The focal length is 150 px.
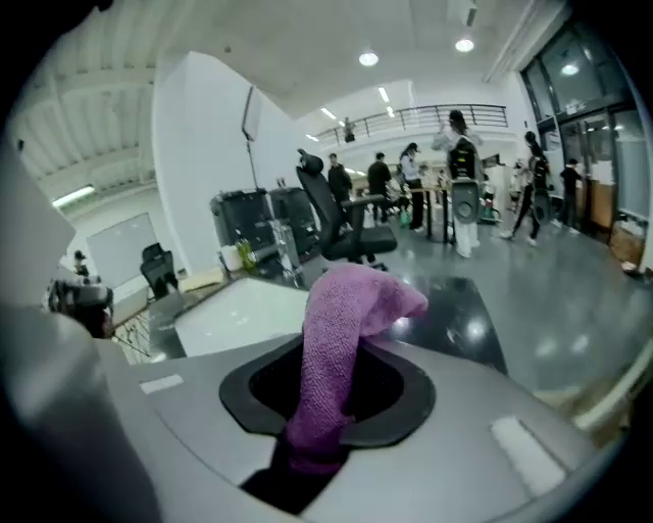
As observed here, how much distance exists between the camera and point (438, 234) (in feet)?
7.262

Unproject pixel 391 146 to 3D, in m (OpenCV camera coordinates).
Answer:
(2.056, -3.601, 4.215)

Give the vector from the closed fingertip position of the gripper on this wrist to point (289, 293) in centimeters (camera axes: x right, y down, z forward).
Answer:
(-9.9, 4.7, 29.9)

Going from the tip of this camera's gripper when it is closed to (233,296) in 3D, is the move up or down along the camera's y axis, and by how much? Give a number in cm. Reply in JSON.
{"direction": "down", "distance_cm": 7.1}

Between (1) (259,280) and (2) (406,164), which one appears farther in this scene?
(2) (406,164)

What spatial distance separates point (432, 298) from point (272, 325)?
327mm

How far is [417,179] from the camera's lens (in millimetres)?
2277

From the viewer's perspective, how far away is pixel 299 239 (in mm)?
2053

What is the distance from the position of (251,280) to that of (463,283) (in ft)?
2.073

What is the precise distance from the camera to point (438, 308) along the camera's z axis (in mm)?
240

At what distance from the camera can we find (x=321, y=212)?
1012mm

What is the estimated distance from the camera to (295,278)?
1.573 ft

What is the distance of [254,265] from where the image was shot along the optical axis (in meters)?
0.620

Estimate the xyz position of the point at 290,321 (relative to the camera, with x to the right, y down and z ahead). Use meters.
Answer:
(-0.079, 0.133, 0.300)

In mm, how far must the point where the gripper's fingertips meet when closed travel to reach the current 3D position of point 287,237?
396

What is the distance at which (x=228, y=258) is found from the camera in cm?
62.6

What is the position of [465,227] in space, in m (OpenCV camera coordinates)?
(1.499, -0.321, 1.341)

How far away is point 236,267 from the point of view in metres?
0.638

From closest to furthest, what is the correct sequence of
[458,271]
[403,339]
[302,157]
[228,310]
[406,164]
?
[403,339]
[228,310]
[302,157]
[458,271]
[406,164]

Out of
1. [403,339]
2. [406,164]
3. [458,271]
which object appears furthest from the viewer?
[406,164]

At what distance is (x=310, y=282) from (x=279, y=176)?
7.922 feet

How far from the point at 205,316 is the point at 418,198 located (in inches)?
122.48

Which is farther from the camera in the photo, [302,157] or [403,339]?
[302,157]

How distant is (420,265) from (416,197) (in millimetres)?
1626

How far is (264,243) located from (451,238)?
7.955ft

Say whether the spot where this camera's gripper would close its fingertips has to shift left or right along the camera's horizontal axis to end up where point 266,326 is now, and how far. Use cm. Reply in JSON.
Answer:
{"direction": "left", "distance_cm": 12.1}

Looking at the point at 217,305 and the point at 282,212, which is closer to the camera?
the point at 217,305
